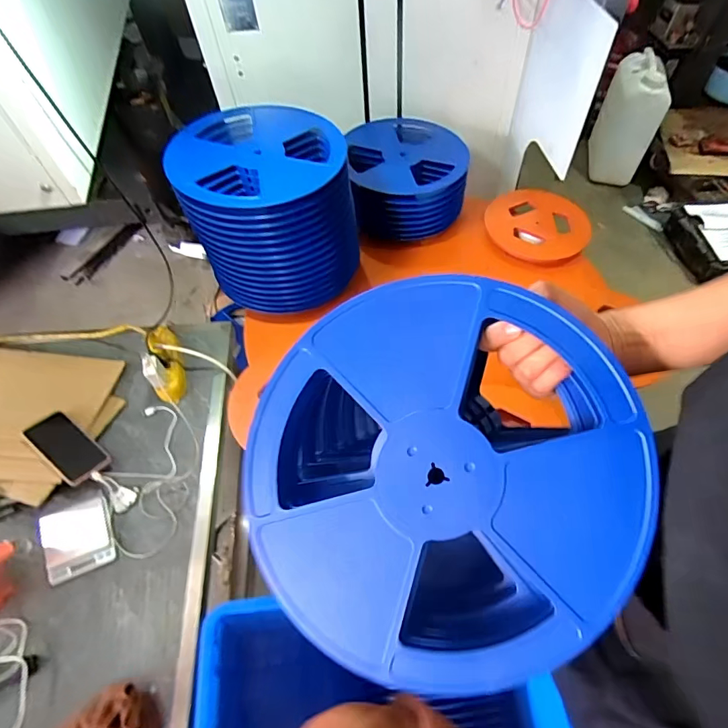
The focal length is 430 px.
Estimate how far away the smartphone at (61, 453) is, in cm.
83.3
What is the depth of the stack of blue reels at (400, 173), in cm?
111.2
